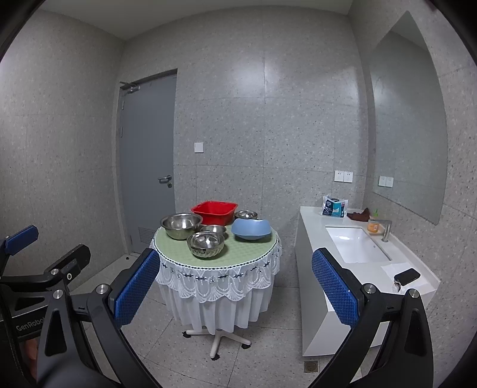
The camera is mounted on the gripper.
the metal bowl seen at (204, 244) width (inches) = 5.1
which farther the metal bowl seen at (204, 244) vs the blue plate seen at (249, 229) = blue plate
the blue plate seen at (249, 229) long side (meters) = 0.168
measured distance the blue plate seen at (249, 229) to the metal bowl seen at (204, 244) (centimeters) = 23.0
